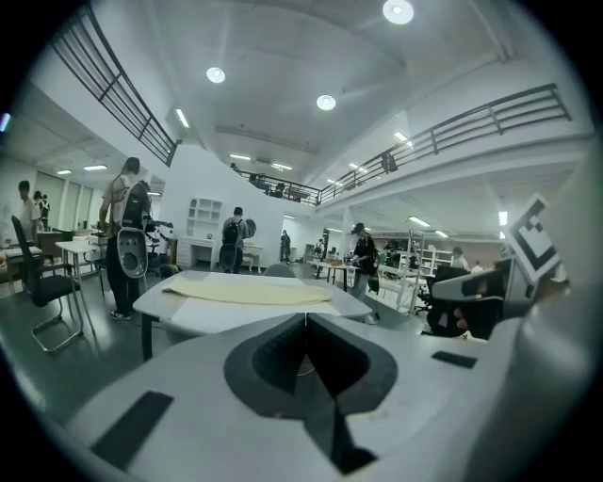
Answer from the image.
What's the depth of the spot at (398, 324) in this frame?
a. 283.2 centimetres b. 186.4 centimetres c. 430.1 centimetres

b. 186.4 centimetres

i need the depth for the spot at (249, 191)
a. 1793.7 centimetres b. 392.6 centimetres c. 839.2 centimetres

b. 392.6 centimetres

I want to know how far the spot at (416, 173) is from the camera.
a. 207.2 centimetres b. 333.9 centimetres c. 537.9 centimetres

a. 207.2 centimetres

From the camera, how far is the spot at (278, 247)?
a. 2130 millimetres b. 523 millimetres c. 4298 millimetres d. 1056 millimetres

c. 4298 millimetres

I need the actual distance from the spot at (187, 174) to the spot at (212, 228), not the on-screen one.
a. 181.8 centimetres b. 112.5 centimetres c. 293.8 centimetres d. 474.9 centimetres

a. 181.8 centimetres

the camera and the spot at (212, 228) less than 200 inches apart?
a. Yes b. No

a. Yes

